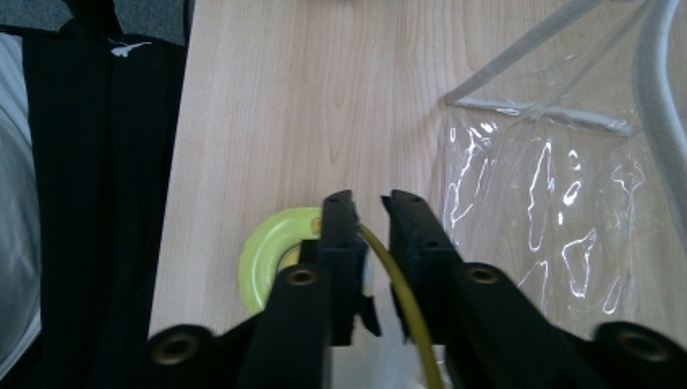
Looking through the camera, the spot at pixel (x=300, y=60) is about 0.302 m away.
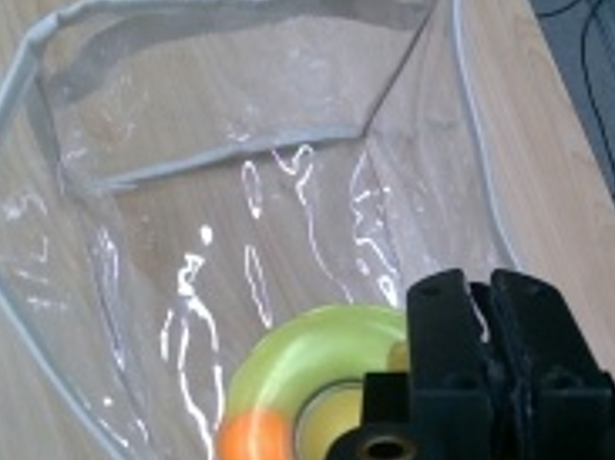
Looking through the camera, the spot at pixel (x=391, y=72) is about 0.546 m away.
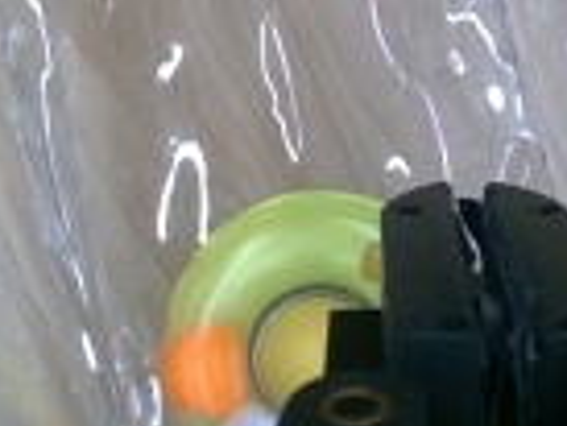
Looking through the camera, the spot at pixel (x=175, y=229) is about 0.348 m away.
